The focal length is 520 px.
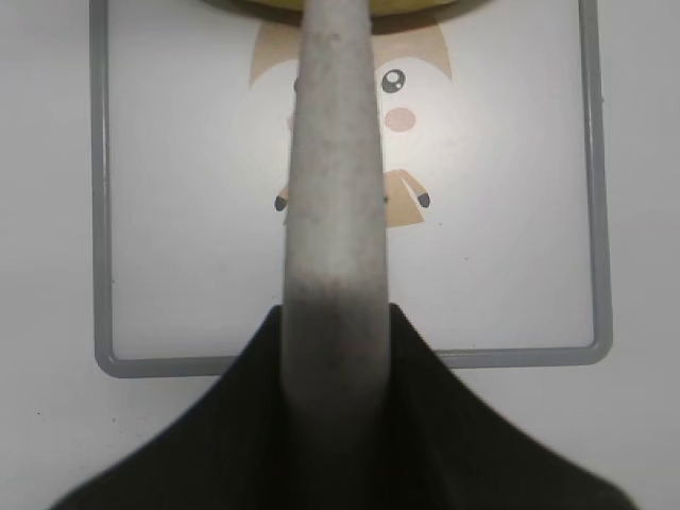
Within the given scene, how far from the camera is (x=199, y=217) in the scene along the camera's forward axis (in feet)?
0.756

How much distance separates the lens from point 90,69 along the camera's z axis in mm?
234

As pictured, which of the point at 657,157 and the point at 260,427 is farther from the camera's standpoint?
the point at 657,157

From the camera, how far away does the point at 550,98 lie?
0.745 feet

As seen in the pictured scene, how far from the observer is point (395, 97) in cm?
22.9

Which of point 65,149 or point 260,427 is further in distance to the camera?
point 65,149

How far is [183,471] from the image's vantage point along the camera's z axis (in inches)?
2.48

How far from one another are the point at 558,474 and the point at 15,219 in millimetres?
248

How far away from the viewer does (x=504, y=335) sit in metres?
0.226

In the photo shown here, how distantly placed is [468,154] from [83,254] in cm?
17.7

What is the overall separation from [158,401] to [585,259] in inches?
7.77

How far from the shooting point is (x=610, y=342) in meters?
0.225

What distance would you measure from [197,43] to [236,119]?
38mm

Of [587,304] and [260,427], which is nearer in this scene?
[260,427]

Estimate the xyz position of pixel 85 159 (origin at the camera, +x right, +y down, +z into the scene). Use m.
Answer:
(-0.115, -0.034, 0.236)

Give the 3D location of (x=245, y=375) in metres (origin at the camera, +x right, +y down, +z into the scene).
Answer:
(-0.016, 0.024, 0.088)

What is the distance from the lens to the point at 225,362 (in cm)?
22.8

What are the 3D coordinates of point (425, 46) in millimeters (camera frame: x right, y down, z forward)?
(36, -83, 229)

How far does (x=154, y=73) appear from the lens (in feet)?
0.762

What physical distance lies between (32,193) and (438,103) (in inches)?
7.30

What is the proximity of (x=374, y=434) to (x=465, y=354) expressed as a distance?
0.146 meters
